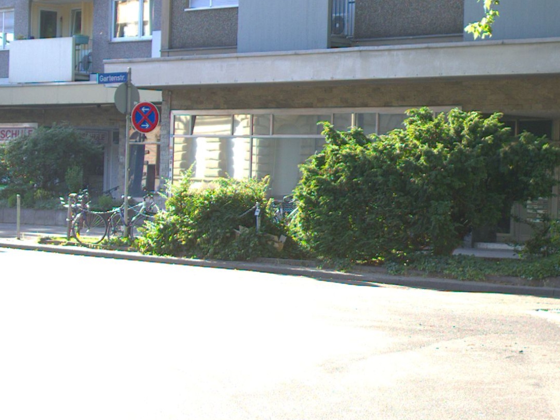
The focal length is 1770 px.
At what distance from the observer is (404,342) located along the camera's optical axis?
52.7 feet

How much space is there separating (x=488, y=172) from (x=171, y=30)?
28401 millimetres

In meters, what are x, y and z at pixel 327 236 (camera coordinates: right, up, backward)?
(0.76, -0.43, -28.36)

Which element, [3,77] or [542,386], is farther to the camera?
[3,77]

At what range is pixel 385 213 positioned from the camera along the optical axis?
27.4 meters

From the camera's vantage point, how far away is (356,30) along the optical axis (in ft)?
134

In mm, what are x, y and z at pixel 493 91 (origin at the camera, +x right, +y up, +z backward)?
(4380, 2429, -36330)

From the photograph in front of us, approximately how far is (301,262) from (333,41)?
36.5 ft

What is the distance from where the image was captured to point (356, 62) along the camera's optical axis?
123ft

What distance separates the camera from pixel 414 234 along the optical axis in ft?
88.8

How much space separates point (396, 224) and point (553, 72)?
296 inches

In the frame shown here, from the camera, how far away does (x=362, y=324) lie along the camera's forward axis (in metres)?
17.7

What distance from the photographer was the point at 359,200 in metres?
27.7

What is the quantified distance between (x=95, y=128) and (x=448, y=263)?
33898 millimetres

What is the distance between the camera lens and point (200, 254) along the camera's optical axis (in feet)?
103

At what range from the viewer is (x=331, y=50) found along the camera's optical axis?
38.3 metres

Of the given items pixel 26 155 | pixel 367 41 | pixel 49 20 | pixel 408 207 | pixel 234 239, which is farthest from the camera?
pixel 49 20

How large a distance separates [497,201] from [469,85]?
946 centimetres

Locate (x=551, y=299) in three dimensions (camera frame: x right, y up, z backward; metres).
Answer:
(3.47, -1.13, -22.53)

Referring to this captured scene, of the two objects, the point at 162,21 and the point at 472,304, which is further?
the point at 162,21

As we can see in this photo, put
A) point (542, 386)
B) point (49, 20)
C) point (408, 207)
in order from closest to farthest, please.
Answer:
1. point (542, 386)
2. point (408, 207)
3. point (49, 20)

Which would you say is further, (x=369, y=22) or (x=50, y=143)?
(x=50, y=143)

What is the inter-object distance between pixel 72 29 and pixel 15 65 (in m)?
2.38
